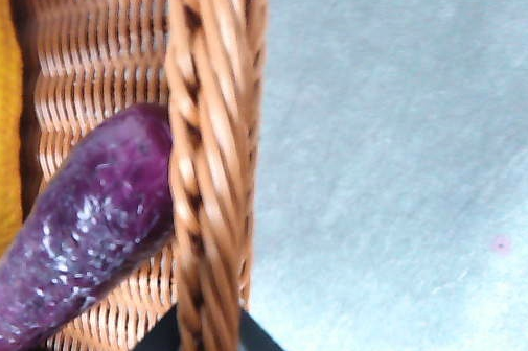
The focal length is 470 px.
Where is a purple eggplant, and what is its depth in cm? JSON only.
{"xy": [100, 219], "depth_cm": 12.2}
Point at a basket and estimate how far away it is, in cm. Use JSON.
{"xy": [107, 47], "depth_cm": 19.3}
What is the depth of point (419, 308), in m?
0.298
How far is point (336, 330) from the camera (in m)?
0.313
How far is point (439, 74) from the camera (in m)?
0.278
